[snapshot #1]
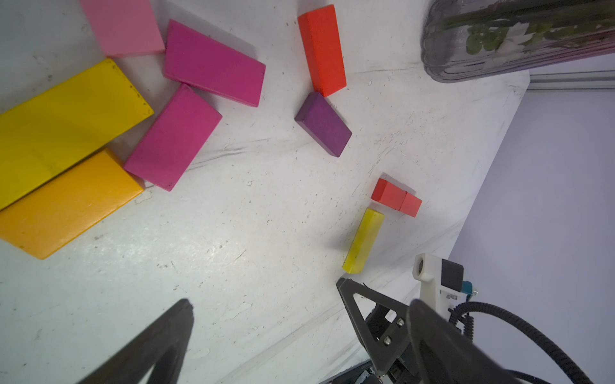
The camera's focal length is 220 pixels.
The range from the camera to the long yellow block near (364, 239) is 0.297 meters.
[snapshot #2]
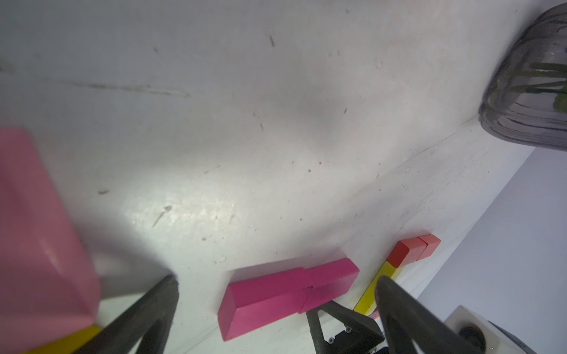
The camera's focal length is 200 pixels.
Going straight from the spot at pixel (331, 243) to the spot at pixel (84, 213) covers 0.146 meters.
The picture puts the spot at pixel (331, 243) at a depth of 0.157 meters.
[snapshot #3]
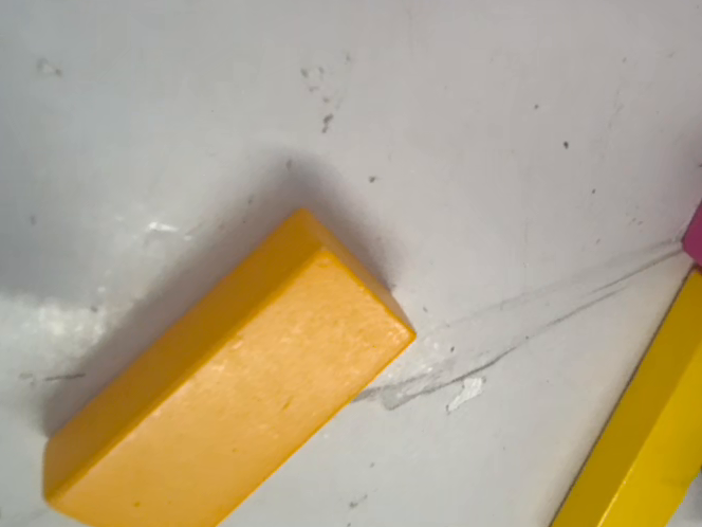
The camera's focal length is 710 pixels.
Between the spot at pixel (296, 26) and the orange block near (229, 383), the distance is 0.056 meters.
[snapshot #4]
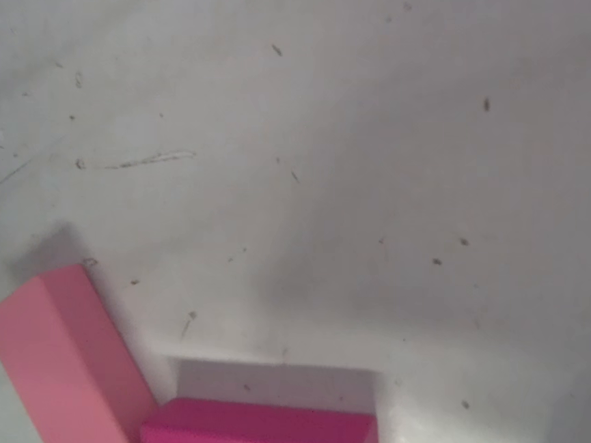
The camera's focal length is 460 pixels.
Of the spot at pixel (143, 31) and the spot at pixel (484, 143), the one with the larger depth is the spot at pixel (143, 31).
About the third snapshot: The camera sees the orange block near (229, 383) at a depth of 0.127 meters.
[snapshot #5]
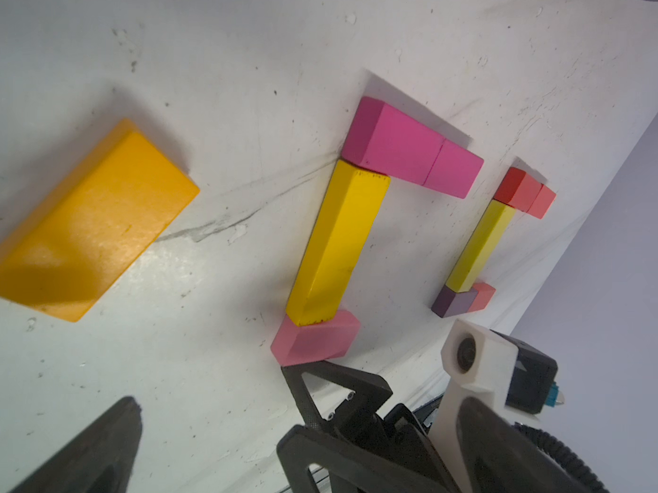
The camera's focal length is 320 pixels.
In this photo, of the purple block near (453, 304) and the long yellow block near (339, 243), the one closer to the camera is the long yellow block.
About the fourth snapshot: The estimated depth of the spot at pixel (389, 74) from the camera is 0.102 meters.
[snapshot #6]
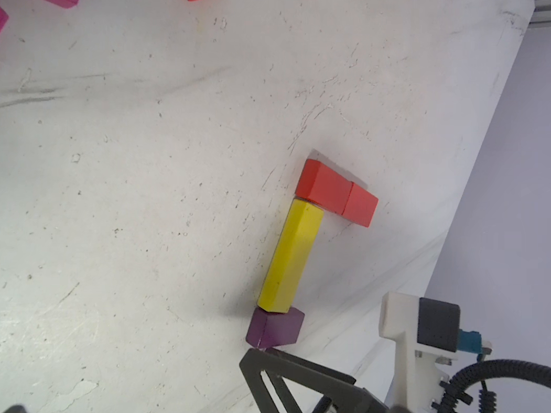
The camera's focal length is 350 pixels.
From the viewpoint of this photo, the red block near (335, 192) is 0.317 meters away.
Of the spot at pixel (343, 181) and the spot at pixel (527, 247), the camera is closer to the spot at pixel (343, 181).
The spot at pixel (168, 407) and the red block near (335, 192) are 0.210 meters apart.
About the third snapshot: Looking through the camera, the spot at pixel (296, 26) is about 0.114 meters away.
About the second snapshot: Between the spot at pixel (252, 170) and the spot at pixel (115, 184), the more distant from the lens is the spot at pixel (252, 170).
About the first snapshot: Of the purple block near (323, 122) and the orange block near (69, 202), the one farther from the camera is the purple block.
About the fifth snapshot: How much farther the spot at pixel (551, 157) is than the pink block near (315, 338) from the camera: 0.149 meters.
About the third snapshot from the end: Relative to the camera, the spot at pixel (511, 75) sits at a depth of 0.091 meters.
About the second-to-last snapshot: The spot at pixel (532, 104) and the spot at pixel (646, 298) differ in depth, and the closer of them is the spot at pixel (532, 104).
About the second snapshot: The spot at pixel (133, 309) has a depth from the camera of 0.072 meters.
